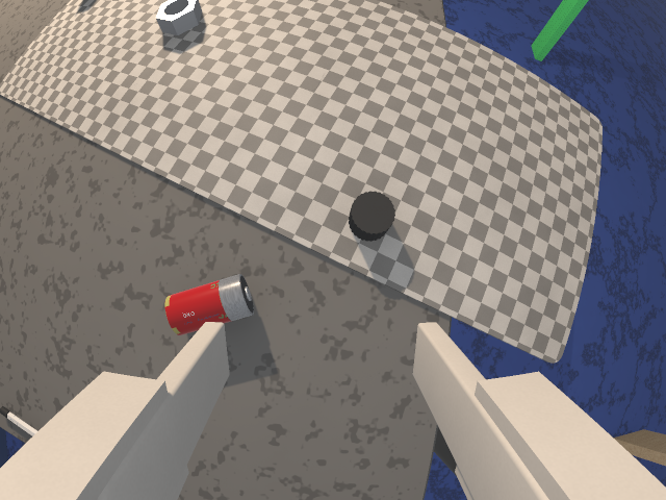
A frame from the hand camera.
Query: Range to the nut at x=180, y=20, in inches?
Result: 9.4 in
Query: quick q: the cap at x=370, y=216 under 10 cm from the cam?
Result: no
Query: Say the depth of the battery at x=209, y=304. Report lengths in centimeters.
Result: 18.5 cm
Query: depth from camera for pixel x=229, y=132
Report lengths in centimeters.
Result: 23.2 cm
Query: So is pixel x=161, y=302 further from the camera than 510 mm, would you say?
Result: no
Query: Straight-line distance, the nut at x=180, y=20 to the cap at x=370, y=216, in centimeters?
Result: 25.1 cm
